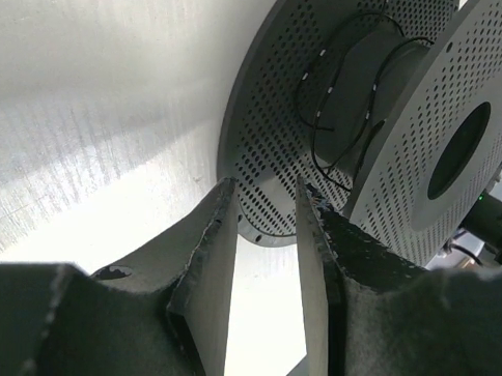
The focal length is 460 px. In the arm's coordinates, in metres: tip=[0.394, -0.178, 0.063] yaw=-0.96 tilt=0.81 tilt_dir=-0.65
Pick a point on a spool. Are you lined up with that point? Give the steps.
Spool: pixel (285, 55)
Spot straight below the gripper: (179, 137)
Offset right in the image ≈ 0.051 m
Offset up in the image ≈ 0.019 m
Image right, in the arm's axes = (cos(yaw), sin(yaw)) = (cos(-0.96), sin(-0.96)) = (0.574, -0.819)
Image up, in the arm's axes = (-sin(yaw), cos(yaw)) = (0.819, 0.574)
Move = offset right × image right + offset up × image up = 0.051 × (0.574, -0.819) + 0.019 × (0.819, 0.574) = (0.045, -0.031) m
New position = tip + move = (0.394, -0.178) + (0.045, -0.031) = (0.439, -0.209) m
Length of the move = √(0.045² + (-0.031)²) = 0.055 m
Lined up (within 0.02 m)? 0.055 ≥ 0.02, so no
